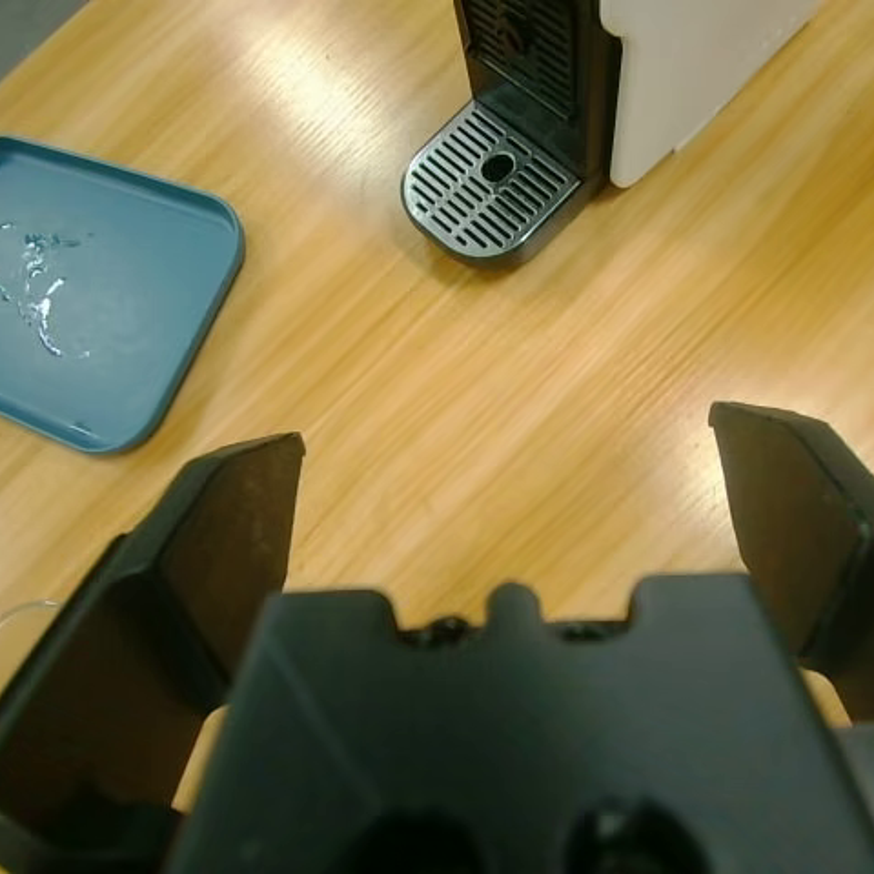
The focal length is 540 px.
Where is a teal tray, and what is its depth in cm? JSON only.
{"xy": [60, 292], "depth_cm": 33.4}
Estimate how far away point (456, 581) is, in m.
0.279
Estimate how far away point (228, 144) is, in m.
0.347
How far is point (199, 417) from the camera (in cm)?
31.2
